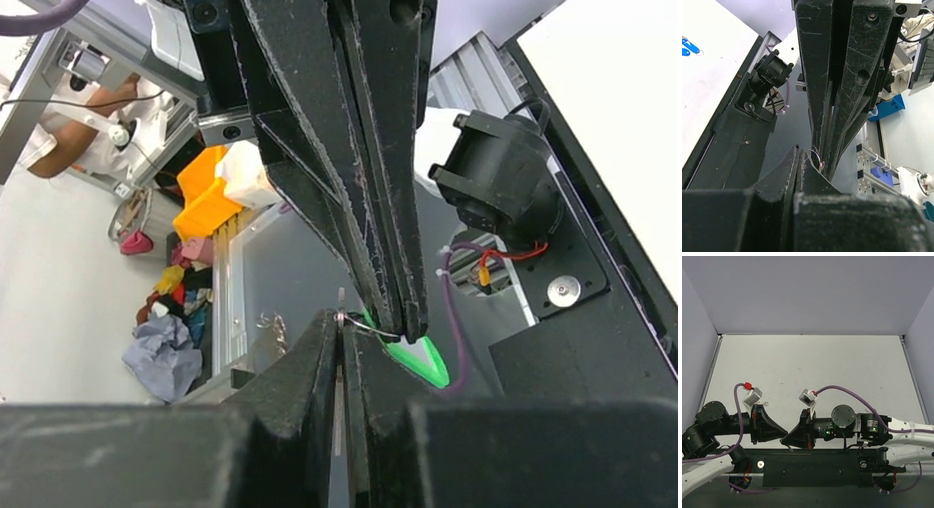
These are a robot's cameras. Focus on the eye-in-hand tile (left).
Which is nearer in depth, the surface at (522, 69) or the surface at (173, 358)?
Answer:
The surface at (522, 69).
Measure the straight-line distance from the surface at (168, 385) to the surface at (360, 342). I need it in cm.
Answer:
Around 223.2 cm.
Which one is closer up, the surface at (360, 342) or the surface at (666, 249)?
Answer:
The surface at (360, 342).
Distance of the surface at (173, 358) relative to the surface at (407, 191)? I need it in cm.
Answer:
Around 222.0 cm.
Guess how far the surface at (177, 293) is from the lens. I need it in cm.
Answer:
Around 237.5 cm.
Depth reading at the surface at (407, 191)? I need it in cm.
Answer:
Around 12.3 cm.
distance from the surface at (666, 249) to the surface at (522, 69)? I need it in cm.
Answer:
Around 28.2 cm.
